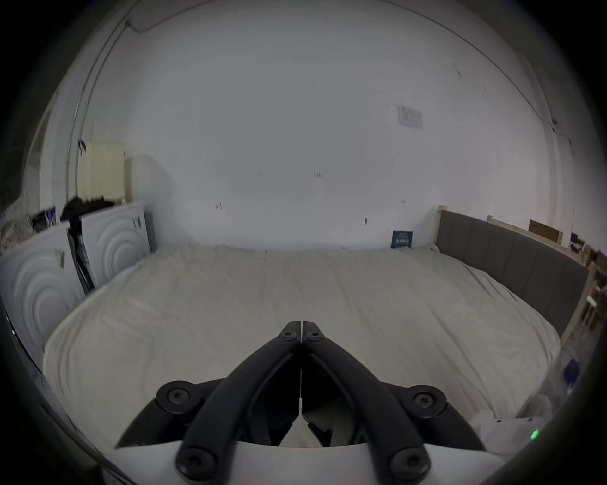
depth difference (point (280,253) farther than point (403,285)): 35.2 cm
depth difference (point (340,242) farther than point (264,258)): 25.7 cm
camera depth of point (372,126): 97.6 cm
